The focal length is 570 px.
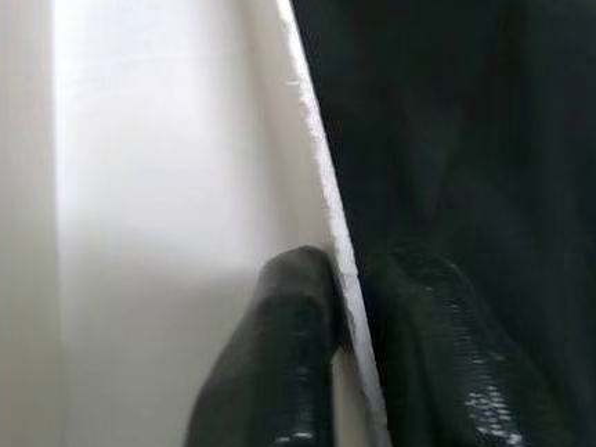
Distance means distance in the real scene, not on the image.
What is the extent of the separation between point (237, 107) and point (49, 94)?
2.51 inches

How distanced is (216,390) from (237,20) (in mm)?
149

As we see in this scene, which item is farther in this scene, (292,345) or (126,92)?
(126,92)

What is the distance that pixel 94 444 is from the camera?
13.5 centimetres

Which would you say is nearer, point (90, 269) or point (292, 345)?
point (292, 345)

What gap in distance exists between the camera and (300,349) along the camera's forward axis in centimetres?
6.5

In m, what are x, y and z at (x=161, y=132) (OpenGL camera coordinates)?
(-0.042, 0.028, -0.175)

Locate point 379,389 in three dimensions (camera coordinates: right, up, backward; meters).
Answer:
(0.011, -0.022, -0.076)

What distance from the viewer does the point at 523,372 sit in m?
0.06

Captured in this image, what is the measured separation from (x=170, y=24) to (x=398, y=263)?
14.9cm

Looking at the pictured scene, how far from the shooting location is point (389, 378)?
0.237 ft

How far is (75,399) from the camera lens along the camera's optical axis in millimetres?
140

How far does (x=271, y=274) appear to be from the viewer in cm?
8.1

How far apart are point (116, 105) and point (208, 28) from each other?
0.04m

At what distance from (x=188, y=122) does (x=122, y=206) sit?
33 mm

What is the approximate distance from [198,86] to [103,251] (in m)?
0.06

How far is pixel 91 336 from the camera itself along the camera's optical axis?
0.15 meters

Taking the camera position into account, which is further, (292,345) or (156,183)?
(156,183)

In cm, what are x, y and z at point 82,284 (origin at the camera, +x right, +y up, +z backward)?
(-6.0, -1.7, -15.7)

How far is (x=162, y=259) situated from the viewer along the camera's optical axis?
16.1 cm

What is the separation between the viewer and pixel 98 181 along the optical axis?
0.568 ft
